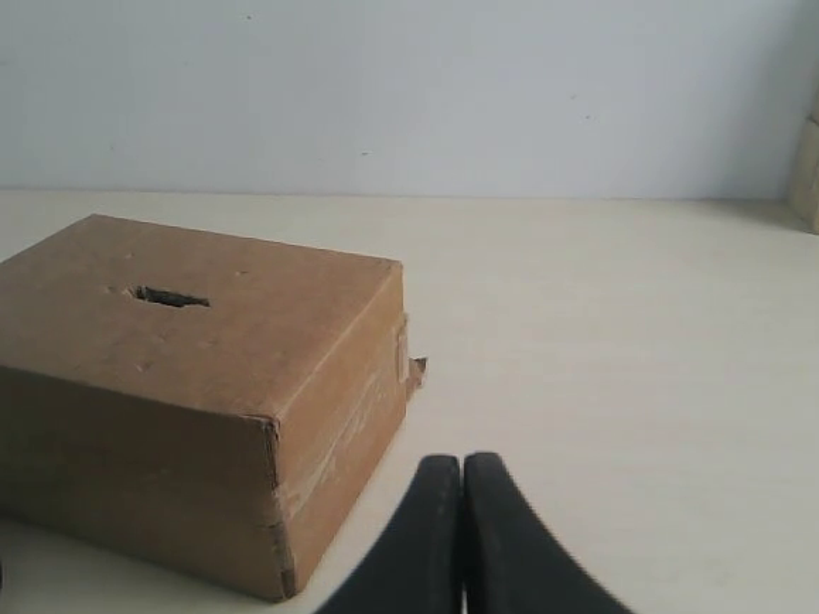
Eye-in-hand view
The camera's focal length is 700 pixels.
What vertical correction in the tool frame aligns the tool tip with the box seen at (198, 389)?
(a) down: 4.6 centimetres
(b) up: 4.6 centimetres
(a)
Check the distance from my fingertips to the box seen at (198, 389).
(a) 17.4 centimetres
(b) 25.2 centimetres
(a)
